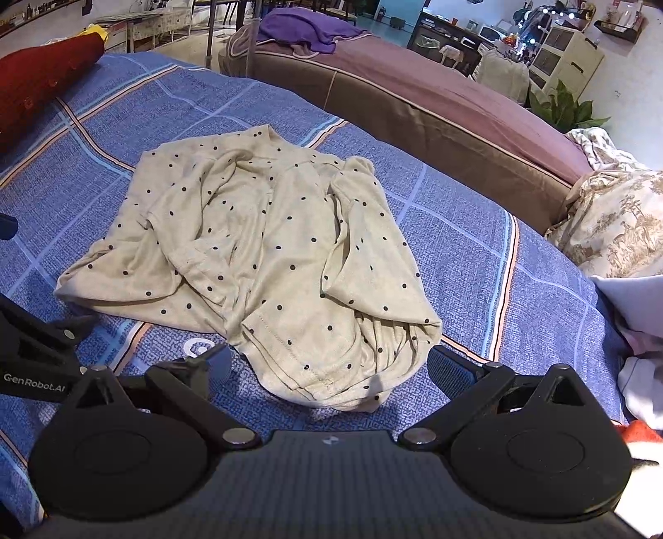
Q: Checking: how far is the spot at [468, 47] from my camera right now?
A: 3.07 m
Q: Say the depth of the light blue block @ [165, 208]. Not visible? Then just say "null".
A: null
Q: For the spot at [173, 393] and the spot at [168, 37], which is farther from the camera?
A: the spot at [168, 37]
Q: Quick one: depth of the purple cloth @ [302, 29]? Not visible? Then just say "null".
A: 0.69 m
